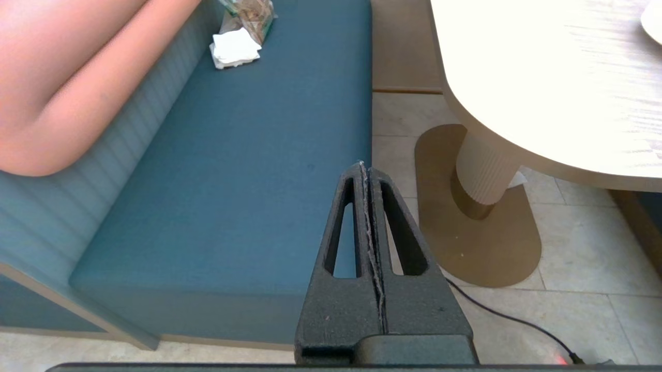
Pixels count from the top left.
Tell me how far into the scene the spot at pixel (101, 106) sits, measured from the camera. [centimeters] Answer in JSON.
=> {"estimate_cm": 57.5}
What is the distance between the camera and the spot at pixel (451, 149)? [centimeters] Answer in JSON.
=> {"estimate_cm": 130.9}
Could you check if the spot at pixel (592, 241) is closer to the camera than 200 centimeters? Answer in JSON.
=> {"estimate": true}
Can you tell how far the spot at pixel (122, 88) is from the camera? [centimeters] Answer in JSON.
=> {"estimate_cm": 61.3}
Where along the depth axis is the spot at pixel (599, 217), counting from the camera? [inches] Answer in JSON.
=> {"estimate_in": 43.7}
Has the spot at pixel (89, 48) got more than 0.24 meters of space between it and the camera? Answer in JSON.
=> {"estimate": true}
